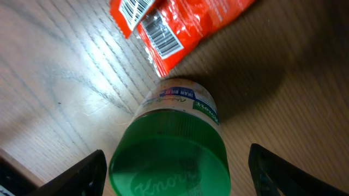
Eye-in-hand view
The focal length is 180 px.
Prompt: how should the end effector move to reach the green-lidded jar at pixel 171,136, relative to itself
Measure in centimetres. Round it.
Response: left 0 centimeters / up 2 centimeters / back 0 centimeters

Prompt: Gripper needs to face the red packet at pixel 179,21. What's the shift across and up/down? Measure in centimetres. Round it.
Response: right 0 centimeters / up 7 centimeters

Prompt: How much does the wrist need to advance for the fingertips to be even with the red packet at pixel 179,21? Measure in centimetres. Round it.
Response: 5 centimeters

